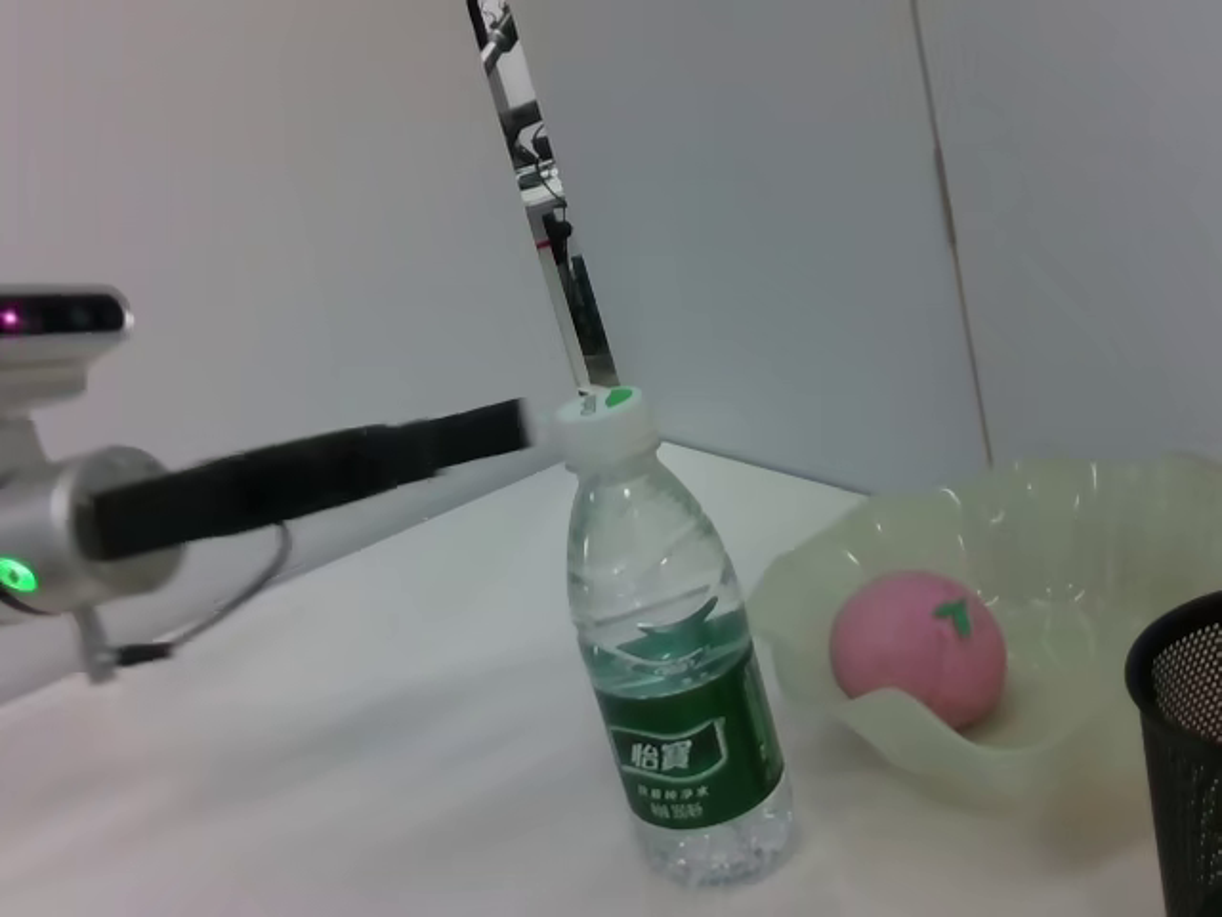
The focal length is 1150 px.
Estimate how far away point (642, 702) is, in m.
0.394
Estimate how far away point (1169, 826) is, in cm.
29.5
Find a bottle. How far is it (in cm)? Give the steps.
Location: (673, 703)
Endpoints: (583, 657), (745, 615)
Size in the image = sqrt((745 - 583)^2 + (657 - 615)^2) = 167 px
True size: about 5.9 cm
Distance = focal length * true size / size in the image = 1150 * 5.9 / 167 = 40.6 cm
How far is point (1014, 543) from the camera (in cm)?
54.2
